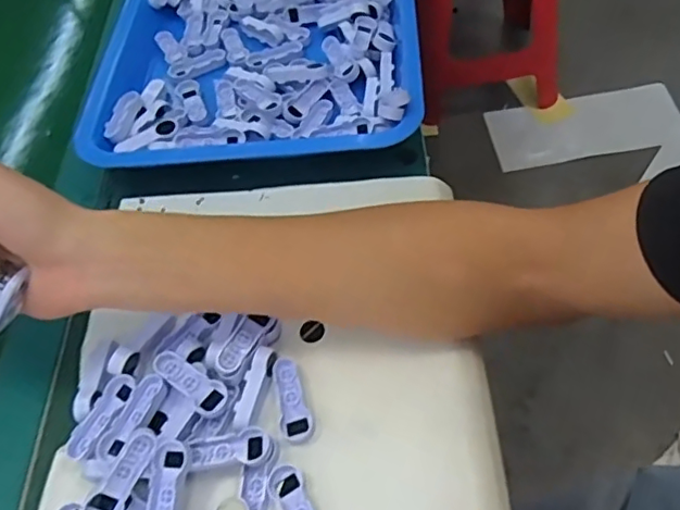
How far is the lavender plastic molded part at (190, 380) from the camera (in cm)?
35.5
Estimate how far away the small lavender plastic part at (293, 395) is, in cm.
36.2
